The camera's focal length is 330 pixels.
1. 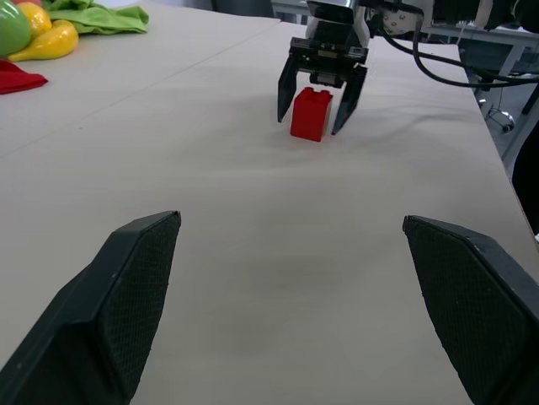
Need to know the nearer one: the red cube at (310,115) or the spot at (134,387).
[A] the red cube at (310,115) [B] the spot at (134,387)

[B] the spot at (134,387)

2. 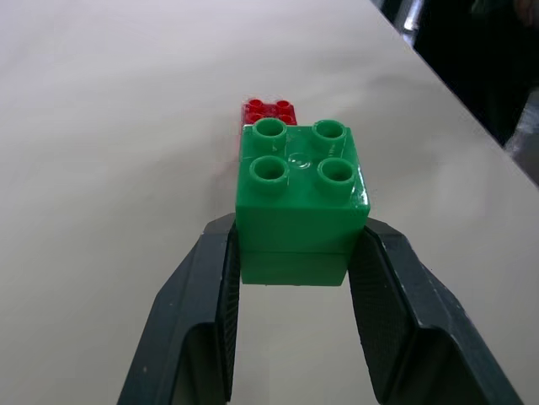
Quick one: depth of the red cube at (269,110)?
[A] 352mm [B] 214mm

[B] 214mm

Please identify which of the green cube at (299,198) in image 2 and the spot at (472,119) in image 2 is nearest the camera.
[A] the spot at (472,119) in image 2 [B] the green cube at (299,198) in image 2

[B] the green cube at (299,198) in image 2

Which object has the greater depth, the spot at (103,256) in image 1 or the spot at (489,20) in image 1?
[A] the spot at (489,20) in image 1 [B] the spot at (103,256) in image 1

[A] the spot at (489,20) in image 1

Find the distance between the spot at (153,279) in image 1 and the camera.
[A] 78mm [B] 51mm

[A] 78mm

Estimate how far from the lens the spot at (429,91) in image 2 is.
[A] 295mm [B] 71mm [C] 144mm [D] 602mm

[A] 295mm

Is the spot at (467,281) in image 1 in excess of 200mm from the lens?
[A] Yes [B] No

[B] No

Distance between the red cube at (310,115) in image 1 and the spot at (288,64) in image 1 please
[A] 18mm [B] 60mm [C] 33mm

[B] 60mm

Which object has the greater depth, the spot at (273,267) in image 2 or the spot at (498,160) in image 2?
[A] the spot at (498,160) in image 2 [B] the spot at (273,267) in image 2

[A] the spot at (498,160) in image 2

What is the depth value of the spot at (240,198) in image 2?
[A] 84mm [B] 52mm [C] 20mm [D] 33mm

[A] 84mm

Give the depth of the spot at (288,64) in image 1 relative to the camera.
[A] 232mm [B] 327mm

[B] 327mm

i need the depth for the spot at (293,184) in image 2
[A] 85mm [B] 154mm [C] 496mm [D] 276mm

[A] 85mm

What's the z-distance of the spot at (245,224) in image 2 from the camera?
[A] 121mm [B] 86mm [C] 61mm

[B] 86mm

